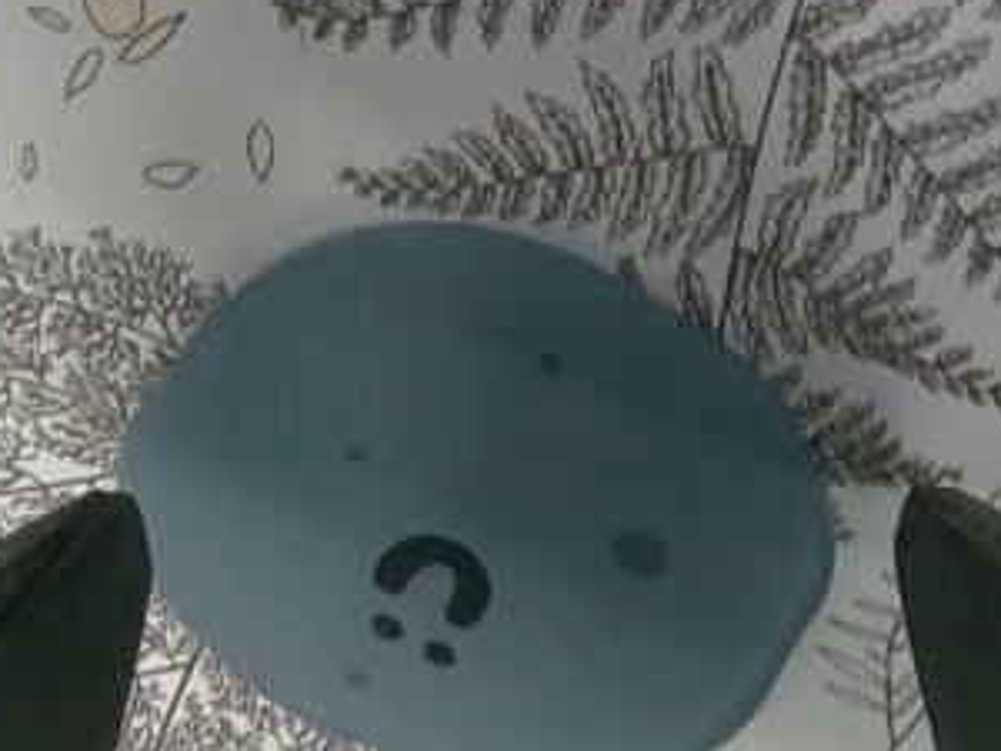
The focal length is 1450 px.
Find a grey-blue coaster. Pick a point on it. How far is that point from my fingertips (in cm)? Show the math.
Where the fingertips would meet: at (520, 522), depth: about 14.9 cm
Grey-blue coaster: at (468, 475), depth: about 17.1 cm
Ahead = object depth - fingertip depth = 17.1 - 14.9 = 2.2 cm
Right of the fingertips: about -0.6 cm
Down from the fingertips: about -0.3 cm
Straight-line distance = sqrt(ahead^2 + right^2 + down^2) = sqrt(2.2^2 + (-0.6)^2 + (-0.3)^2) = 2.3 cm
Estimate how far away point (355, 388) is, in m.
0.169
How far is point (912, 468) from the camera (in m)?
0.155
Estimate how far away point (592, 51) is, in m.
0.141
